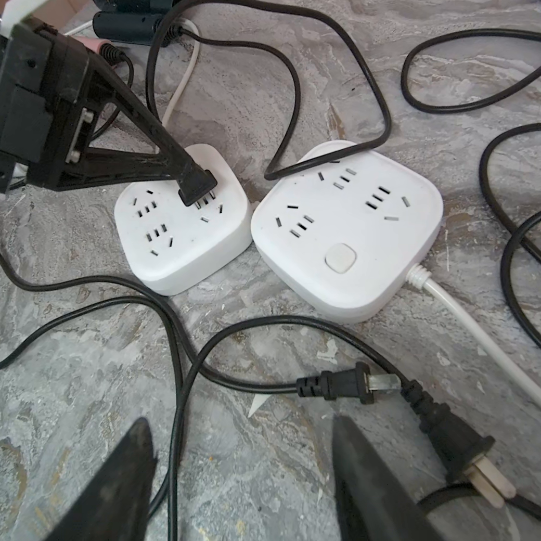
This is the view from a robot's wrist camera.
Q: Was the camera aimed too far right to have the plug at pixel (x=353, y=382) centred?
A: no
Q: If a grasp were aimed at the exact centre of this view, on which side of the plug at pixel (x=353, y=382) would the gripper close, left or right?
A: left
